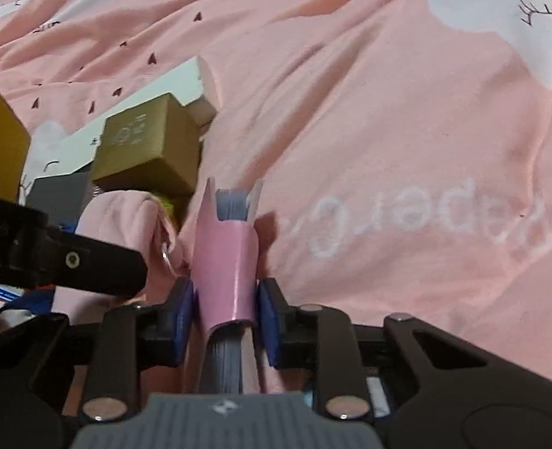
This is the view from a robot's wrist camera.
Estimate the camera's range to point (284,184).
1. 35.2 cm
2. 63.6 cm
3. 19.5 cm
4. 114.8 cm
3.
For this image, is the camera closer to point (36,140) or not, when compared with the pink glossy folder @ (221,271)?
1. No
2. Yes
1.
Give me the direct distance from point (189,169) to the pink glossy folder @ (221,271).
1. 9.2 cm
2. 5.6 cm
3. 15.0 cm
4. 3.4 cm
3.
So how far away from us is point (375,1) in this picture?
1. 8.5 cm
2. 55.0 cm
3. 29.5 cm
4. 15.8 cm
3.
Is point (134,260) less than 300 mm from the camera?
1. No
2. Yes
2.
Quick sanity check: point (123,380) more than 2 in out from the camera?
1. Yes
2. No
1.
